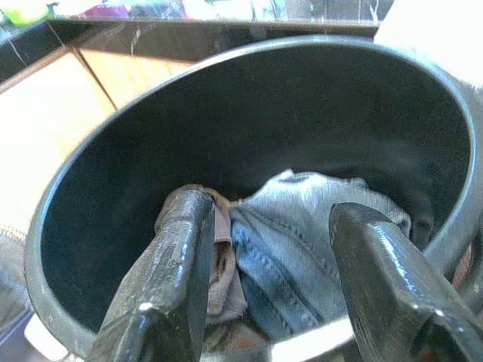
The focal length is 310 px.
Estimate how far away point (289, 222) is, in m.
0.346
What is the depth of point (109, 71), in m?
0.953
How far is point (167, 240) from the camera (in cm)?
6.8
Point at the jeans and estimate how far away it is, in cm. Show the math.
Location: (285, 259)
Edge pixels: (250, 310), (354, 179)
Size in pixels = √((354 - 250)² + (310 - 179)²) = 167 px
Physical size ≈ 18.3 cm
Distance from the camera = focal length × physical size / size in pixels = 310 × 18.3 / 167 = 34.0 cm
